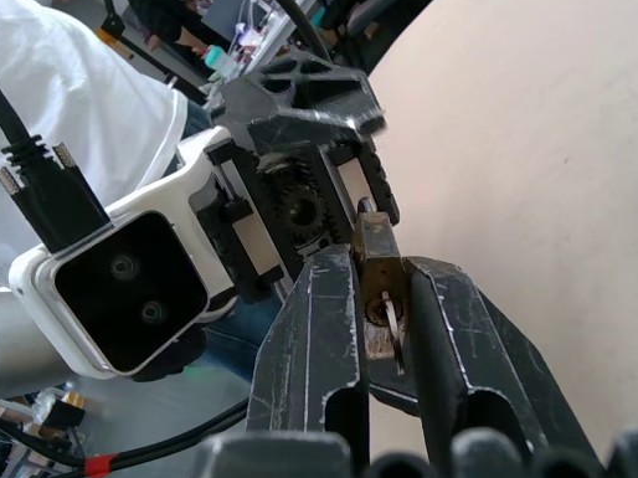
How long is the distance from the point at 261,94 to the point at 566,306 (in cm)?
16.2

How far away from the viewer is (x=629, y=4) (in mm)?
285

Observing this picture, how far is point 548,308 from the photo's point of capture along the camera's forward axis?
219 mm

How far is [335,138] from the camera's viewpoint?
0.126 metres

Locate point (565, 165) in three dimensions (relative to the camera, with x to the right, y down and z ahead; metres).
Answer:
(0.133, -0.040, 0.258)

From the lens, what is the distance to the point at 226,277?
0.158 meters

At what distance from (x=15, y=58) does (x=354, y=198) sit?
65.9 cm

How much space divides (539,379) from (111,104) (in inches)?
29.23

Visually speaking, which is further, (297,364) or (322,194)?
(322,194)

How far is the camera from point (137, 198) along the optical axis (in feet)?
0.486

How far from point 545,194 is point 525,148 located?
4.7 centimetres

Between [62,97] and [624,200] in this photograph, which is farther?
[62,97]

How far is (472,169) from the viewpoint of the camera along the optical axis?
0.326 m

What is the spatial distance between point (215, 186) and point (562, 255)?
0.554 ft

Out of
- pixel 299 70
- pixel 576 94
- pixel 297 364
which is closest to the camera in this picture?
pixel 297 364

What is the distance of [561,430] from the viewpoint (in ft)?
0.192

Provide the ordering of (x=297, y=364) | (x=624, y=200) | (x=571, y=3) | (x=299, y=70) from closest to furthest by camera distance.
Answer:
1. (x=297, y=364)
2. (x=299, y=70)
3. (x=624, y=200)
4. (x=571, y=3)

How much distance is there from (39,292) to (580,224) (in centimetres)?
22.3

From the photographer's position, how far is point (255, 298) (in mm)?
157

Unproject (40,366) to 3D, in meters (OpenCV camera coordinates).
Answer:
(-0.154, 0.071, 0.278)

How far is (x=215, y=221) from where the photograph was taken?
14.9 cm

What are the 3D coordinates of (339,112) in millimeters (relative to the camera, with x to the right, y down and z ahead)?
(5, -33, 128)

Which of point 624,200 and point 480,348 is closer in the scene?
point 480,348
